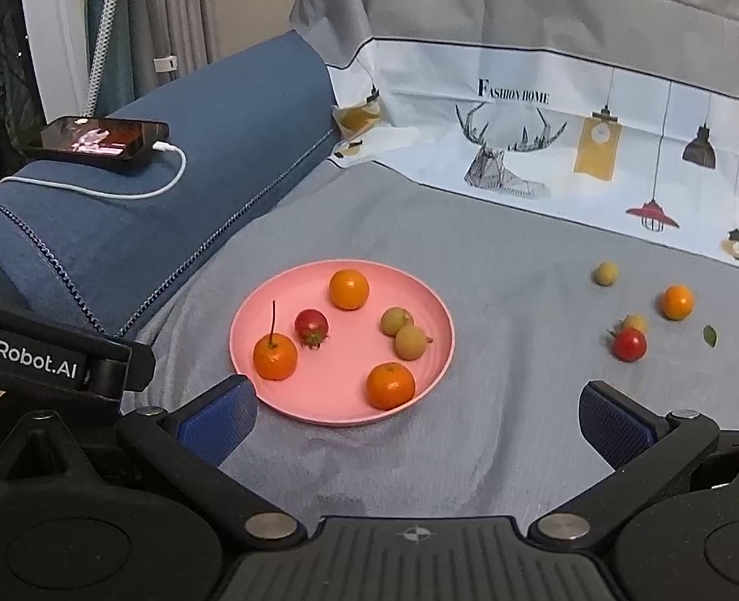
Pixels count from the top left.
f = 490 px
| dist the spot at pixel column 631, row 154 to the spot at pixel column 11, row 293 (centimetres) | 80.8 |
| the spot at pixel column 631, row 154 farther than the spot at pixel column 20, row 194 by (centimetres) | 30.1 |
| larger camera distance the spot at pixel column 490, row 25 or the spot at pixel column 409, row 484 | spot at pixel column 490, row 25 |
| lens-to-spot at pixel column 480, row 534 distance (centimetres) | 5.7 |
| farther from camera (the spot at pixel column 11, row 293 vs the spot at pixel column 210, row 300) | spot at pixel column 210, row 300 |
| direct distance the spot at pixel column 480, row 534–the spot at pixel column 409, row 484 (centimetres) | 31.5 |
